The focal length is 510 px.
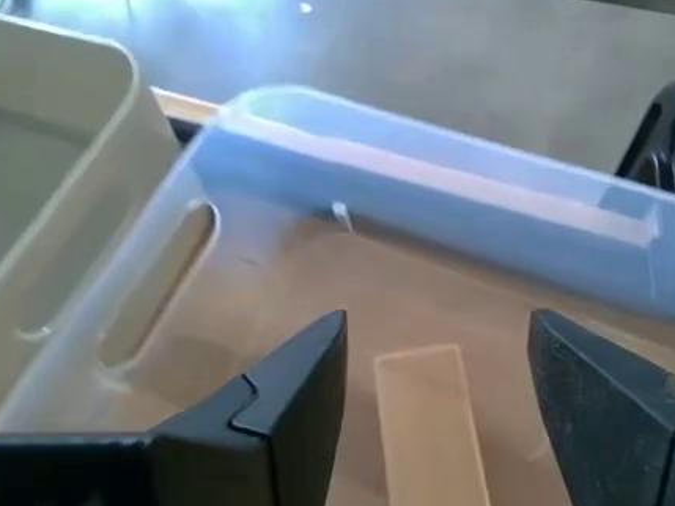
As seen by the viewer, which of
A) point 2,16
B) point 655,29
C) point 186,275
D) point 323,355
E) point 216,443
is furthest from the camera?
point 655,29

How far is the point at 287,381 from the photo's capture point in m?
0.07

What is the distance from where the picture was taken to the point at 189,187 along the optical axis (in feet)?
0.54

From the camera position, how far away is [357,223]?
0.734ft

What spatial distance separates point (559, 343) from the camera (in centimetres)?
8.5

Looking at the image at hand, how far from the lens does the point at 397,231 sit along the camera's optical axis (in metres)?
0.22

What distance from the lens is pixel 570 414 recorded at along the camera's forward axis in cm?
8.2

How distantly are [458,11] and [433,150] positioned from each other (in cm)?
153.3

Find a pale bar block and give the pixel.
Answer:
(431,429)

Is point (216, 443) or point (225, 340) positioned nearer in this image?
point (216, 443)

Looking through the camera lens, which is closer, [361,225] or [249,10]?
[361,225]

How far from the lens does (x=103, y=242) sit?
7.29 inches

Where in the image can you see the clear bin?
(513, 164)

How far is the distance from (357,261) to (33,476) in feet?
0.62

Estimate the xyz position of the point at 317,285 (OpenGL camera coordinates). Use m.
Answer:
(-0.008, -0.014, -0.223)

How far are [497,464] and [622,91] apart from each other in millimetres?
1353

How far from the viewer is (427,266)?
0.709 ft

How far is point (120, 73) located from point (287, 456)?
0.18 metres

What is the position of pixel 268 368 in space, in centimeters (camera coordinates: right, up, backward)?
(-1.0, -1.7, -7.9)
